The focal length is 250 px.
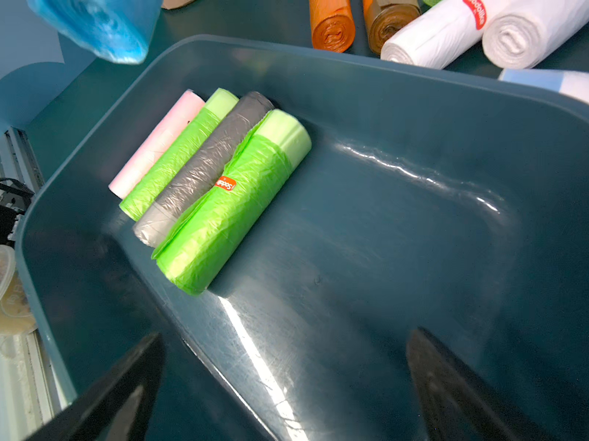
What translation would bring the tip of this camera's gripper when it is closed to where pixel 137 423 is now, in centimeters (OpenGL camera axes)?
(-4.9, -1.5, 1.7)

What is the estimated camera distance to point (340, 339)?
6.74 inches

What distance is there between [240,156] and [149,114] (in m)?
0.139

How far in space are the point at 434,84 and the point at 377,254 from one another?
0.343ft

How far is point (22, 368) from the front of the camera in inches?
8.93

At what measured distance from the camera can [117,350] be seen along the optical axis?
165 millimetres

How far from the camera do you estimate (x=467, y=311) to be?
0.160 meters

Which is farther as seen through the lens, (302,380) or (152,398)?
(302,380)

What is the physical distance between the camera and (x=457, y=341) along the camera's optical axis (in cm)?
15.6

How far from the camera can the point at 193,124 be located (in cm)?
23.9

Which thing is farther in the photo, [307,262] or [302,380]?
[307,262]

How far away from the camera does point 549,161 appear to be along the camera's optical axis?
13.5cm

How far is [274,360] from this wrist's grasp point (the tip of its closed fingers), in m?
0.092

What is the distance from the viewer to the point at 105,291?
20.8 centimetres

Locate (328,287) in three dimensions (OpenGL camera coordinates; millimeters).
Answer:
(24, -45, -185)

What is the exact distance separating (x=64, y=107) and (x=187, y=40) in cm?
38.2

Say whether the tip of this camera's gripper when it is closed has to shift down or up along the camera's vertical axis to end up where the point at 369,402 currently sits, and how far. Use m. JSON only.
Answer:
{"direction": "down", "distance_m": 0.054}

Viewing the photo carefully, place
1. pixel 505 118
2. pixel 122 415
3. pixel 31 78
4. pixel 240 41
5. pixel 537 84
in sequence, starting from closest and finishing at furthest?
pixel 122 415
pixel 505 118
pixel 537 84
pixel 240 41
pixel 31 78

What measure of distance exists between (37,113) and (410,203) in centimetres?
70.9

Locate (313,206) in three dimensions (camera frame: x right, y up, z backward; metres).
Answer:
(0.015, 0.012, -0.211)

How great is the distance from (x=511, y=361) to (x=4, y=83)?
2.582 ft

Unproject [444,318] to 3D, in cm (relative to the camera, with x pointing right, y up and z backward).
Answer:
(9.0, -5.6, -16.2)

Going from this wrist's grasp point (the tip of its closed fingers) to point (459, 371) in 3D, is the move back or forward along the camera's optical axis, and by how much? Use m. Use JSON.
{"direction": "back", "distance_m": 0.019}

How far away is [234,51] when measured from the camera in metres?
0.216

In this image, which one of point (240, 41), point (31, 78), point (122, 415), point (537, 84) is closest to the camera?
point (122, 415)

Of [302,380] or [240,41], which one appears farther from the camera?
[240,41]

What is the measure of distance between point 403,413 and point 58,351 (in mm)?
203
